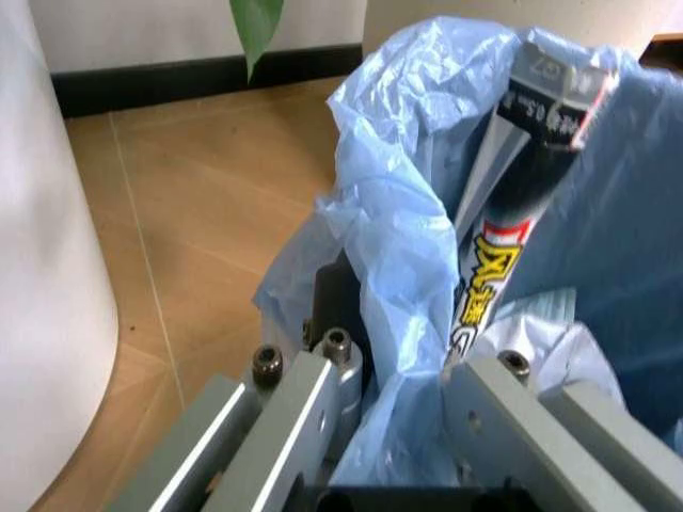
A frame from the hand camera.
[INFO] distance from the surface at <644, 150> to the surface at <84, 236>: 43.5 centimeters
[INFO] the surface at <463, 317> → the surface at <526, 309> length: 6.5 centimeters
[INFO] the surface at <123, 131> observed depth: 63.1 centimeters
